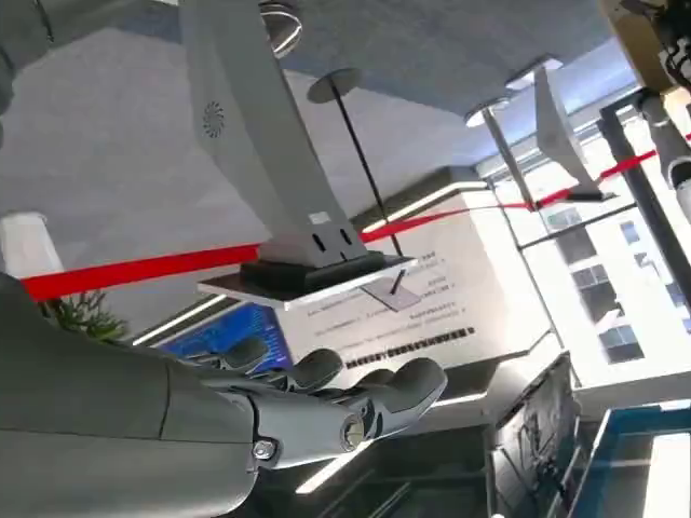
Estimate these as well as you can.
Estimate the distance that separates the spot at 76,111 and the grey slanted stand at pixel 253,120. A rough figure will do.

Around 1.1 metres.

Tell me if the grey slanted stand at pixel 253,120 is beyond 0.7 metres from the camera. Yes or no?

Yes.

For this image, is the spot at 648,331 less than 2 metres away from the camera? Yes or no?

No.

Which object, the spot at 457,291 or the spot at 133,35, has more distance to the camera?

The spot at 457,291.

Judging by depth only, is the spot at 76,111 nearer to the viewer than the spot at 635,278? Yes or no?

Yes.

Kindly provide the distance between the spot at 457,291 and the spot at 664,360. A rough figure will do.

Around 2.3 metres.

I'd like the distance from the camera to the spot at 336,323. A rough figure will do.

Around 6.0 metres.

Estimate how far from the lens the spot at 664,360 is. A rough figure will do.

Around 5.3 metres.

